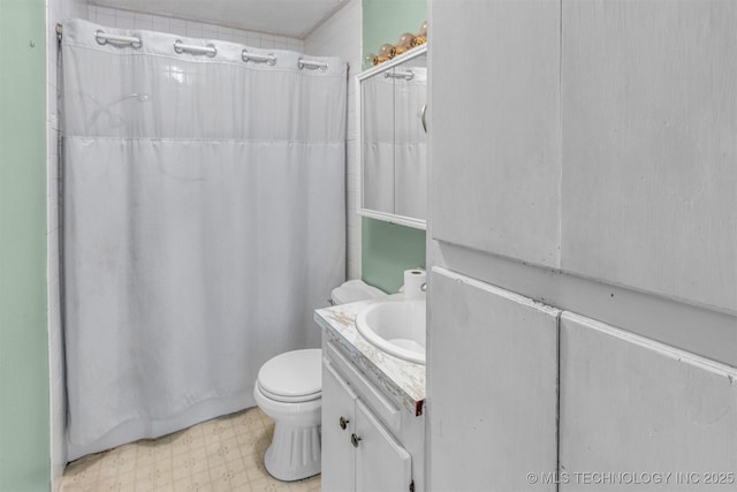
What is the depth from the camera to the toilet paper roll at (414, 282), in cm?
152.7
